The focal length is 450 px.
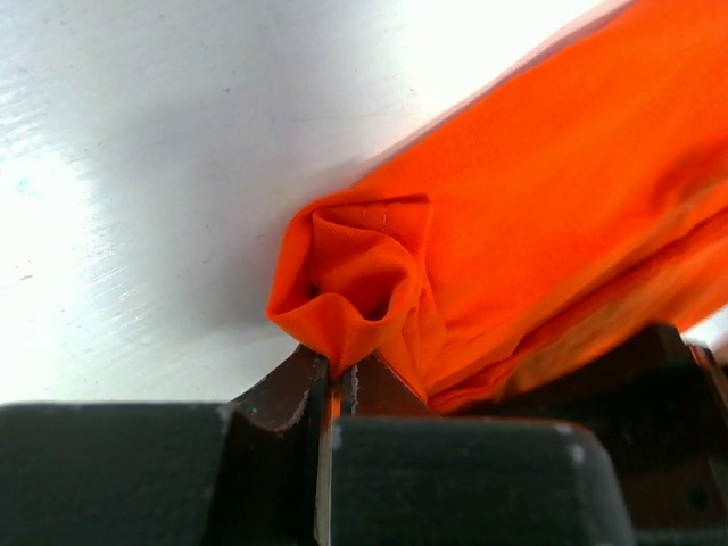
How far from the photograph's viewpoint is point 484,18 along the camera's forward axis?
111 millimetres

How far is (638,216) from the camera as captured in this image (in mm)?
184

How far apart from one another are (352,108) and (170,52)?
0.043 meters

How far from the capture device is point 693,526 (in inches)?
5.60

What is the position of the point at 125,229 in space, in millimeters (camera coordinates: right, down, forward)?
(-56, -11, 106)

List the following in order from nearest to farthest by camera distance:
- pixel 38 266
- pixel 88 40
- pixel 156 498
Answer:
pixel 156 498
pixel 88 40
pixel 38 266

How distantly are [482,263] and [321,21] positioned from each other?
10.0 cm

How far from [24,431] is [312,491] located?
0.041m

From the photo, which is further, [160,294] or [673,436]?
[673,436]

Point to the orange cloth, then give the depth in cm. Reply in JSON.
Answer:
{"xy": [546, 205], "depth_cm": 16.1}

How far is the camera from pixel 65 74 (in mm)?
83

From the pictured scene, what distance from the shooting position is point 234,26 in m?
0.090

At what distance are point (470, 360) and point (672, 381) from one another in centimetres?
7.8

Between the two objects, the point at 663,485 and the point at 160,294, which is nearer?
the point at 160,294

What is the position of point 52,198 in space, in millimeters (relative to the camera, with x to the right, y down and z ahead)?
(-67, -17, 95)

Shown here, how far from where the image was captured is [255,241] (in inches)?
4.83

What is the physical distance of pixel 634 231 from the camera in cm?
18.5

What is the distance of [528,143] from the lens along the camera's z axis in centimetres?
13.8
